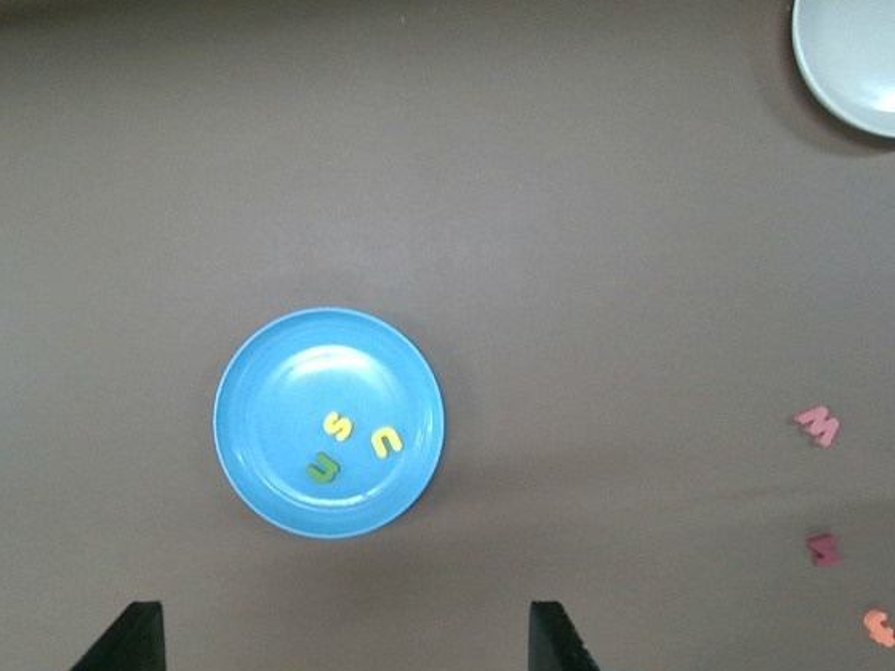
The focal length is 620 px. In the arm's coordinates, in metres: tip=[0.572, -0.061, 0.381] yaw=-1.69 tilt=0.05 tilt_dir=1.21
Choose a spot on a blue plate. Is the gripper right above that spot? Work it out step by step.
Blue plate: at (327, 417)
Where the gripper would land: (396, 417)
Gap right in the picture: about -0.061 m
Gap up in the picture: about 0.001 m
Picture right, in the arm's axes = (cos(yaw), sin(yaw)) = (cos(-1.69), sin(-1.69)) = (-0.119, -0.993)
Picture up, in the arm's axes = (-sin(yaw), cos(yaw)) = (0.993, -0.119)
Move = gap right * picture right + gap up * picture up = -0.061 * (-0.119, -0.993) + 0.001 * (0.993, -0.119) = (0.008, 0.060) m
Goal = tip + move = (0.572, -0.061) + (0.008, 0.060) = (0.580, -0.001) m
Distance to move = sqrt(0.008^2 + 0.060^2) = 0.061 m
Lined up (within 0.02 m)? 0.061 >= 0.02, so no
